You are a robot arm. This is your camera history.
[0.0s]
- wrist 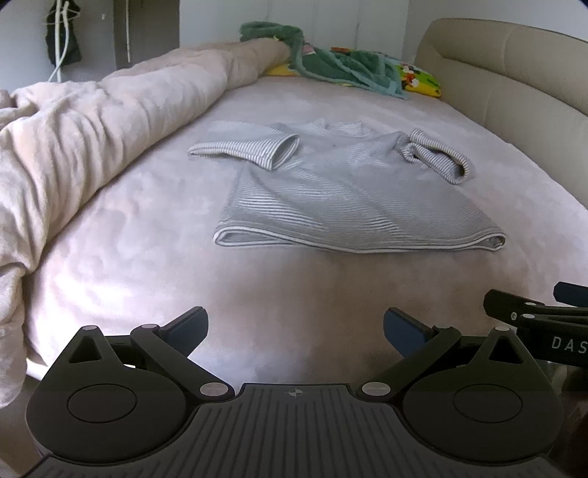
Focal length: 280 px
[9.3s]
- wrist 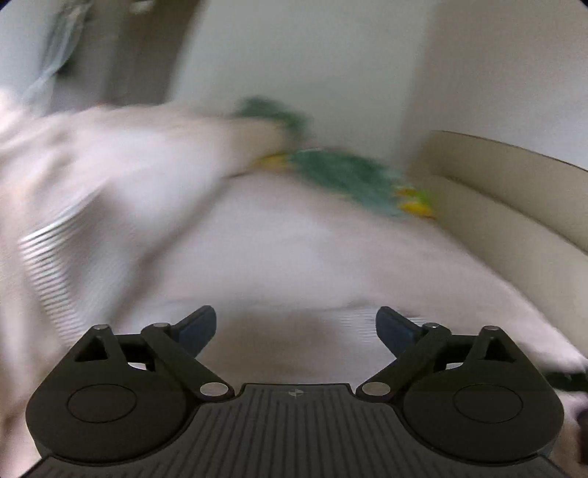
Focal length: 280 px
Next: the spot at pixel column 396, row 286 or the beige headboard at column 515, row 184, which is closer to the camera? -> spot at pixel column 396, row 286
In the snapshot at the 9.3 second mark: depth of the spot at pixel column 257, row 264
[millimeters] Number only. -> 411
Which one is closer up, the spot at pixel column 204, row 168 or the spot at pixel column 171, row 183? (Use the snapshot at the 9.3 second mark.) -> spot at pixel column 171, row 183
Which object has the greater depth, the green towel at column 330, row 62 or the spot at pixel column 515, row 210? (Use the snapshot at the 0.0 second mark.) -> green towel at column 330, row 62
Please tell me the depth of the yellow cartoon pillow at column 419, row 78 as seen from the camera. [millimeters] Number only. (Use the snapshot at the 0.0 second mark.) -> 1189
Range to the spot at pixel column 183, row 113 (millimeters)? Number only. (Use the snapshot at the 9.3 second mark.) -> 811
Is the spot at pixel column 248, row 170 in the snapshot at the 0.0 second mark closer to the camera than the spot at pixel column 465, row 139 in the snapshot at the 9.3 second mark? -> yes
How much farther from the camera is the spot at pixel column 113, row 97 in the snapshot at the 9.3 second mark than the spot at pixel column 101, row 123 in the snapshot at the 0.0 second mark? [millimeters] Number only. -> 2250
